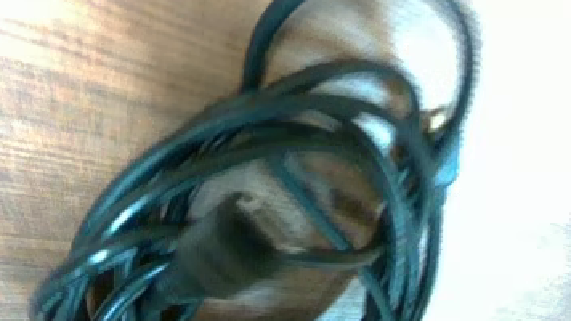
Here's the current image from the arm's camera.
Which object has the greater depth, the surface at (106, 82) or the surface at (329, 84)?
the surface at (329, 84)
What distance is the surface at (238, 129) from the camera at? Roughly is fine.
~14 centimetres
The surface at (63, 151) is how far from the camera? Roughly is fine.
~13 centimetres
Let me check the distance from the surface at (238, 129) to the surface at (106, 82). Roughly is fine.
~3 centimetres
